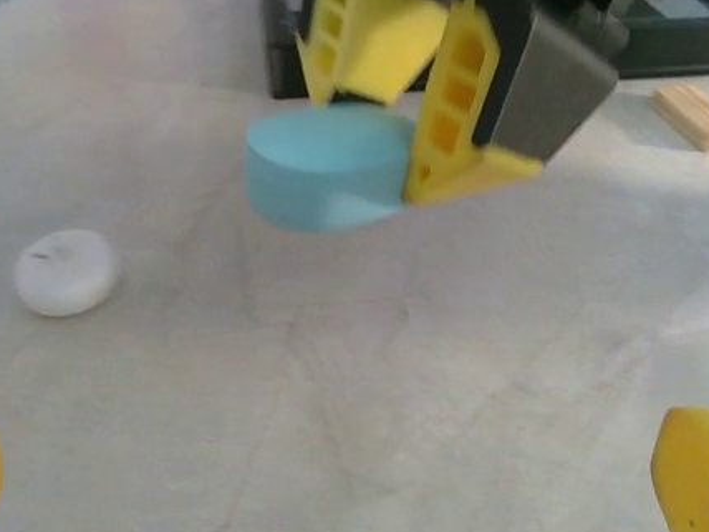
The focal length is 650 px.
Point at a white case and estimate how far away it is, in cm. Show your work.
Pixel: (67, 270)
Edge pixels: (14, 273), (118, 273)
Apparent size = 118 − 14 = 104 px
Actual size ≈ 4.8 cm
Depth = focal length × actual size ÷ apparent size = 650 × 4.8 ÷ 104 = 30.0 cm
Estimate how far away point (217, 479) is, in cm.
24.9
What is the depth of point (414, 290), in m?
0.324
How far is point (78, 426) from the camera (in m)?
0.266
